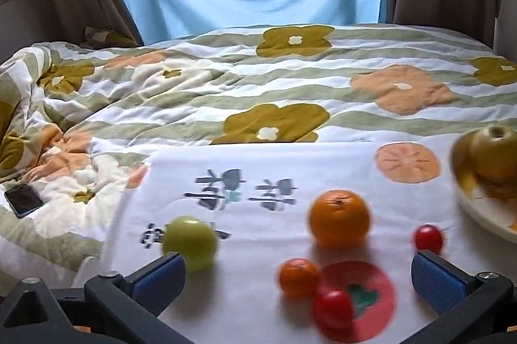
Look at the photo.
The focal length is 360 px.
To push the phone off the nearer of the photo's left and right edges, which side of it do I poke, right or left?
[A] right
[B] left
[A] right
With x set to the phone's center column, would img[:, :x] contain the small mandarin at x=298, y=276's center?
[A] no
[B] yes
[A] no
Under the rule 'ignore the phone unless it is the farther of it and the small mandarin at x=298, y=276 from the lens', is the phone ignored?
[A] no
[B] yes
[A] no
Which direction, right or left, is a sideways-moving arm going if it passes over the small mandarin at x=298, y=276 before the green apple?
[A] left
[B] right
[A] left
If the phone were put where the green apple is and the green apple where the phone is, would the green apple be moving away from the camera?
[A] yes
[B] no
[A] yes
